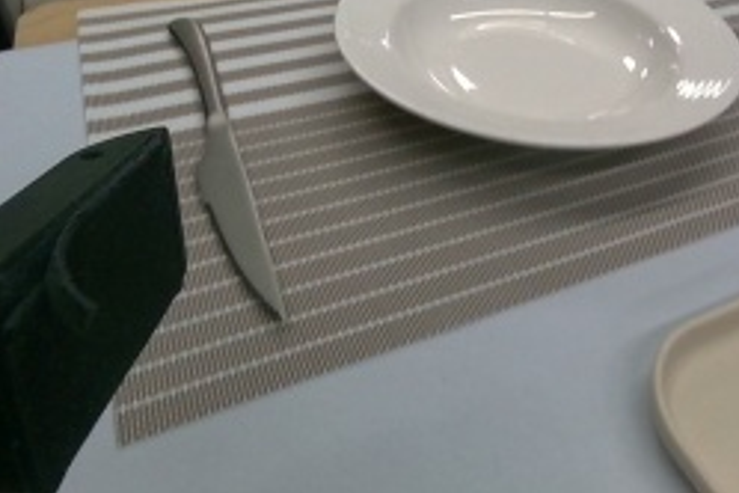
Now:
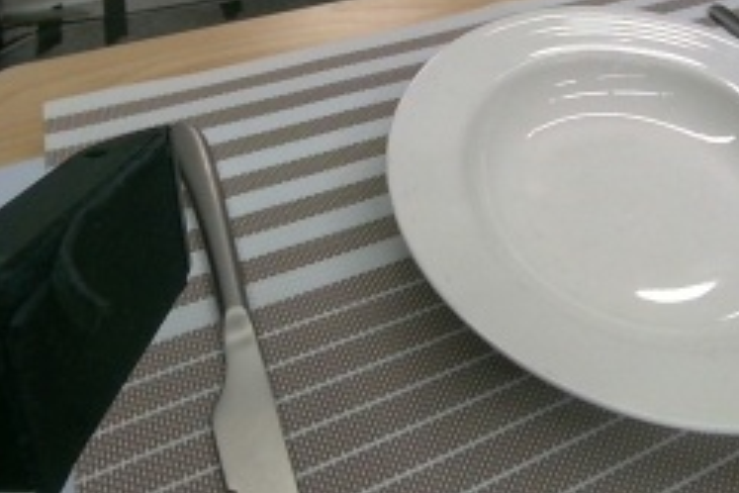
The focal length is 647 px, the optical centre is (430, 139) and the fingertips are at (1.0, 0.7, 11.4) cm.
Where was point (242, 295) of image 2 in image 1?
[224, 109]
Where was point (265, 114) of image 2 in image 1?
[251, 18]
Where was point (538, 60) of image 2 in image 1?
out of view
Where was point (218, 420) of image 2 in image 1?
[199, 172]
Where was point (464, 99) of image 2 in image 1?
out of view
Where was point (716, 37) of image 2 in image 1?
out of view
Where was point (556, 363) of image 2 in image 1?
[466, 121]
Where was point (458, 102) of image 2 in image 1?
out of view
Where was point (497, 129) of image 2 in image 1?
[421, 15]
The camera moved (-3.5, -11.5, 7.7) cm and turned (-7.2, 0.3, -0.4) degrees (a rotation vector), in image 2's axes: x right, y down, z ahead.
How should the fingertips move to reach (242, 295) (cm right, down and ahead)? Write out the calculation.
Same point in image 1: (224, 109)
Lens distortion: small
Corrected for the turn = (224, 109) rotated by (7.2, -0.3, 0.4) degrees = (218, 25)
Disparity in y = 25 - 295 = -270 px
Pixels from centre = 25 - 139 = -114 px
Depth = (focal length · move down - pixels from centre · move ahead) / disparity = (647 · (-11.5) - (-114) · 7.7) / (-270) = (-7440.5 - (-877.8)) / (-270) = -6562.7 / (-270) = 24.3 cm
Right of the camera = (x - centre x) · depth / focal length = (242 - 430) · 24.3 / 647 = -7.1 cm
Down from the camera = (y - centre y) · depth / focal length = (295 - 139) · 24.3 / 647 = 5.9 cm
Offset = (right, down, depth) - fingertips = (-7.1, 5.9, 24.3) - (1.0, 0.7, 11.4) = (-8.1, 5.2, 12.9) cm
Between the fingers? no
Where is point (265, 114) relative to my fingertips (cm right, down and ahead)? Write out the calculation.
Same point in image 1: (251, 18)
Lens distortion: small
Corrected for the turn = (251, 18) rotated by (7.2, -0.3, 0.4) degrees = (243, -70)
Disparity in y = -70 - 114 = -184 px
Pixels from centre = -70 - 139 = -209 px
Depth = (focal length · move down - pixels from centre · move ahead) / disparity = (647 · (-11.5) - (-209) · 7.7) / (-184) = (-7440.5 - (-1609.3)) / (-184) = -5831.2 / (-184) = 31.7 cm
Right of the camera = (x - centre x) · depth / focal length = (265 - 430) · 31.7 / 647 = -8.1 cm
Down from the camera = (y - centre y) · depth / focal length = (114 - 139) · 31.7 / 647 = -1.2 cm
Offset = (right, down, depth) - fingertips = (-8.1, -1.2, 31.7) - (1.0, 0.7, 11.4) = (-9.1, -1.9, 20.3) cm
Between the fingers? no
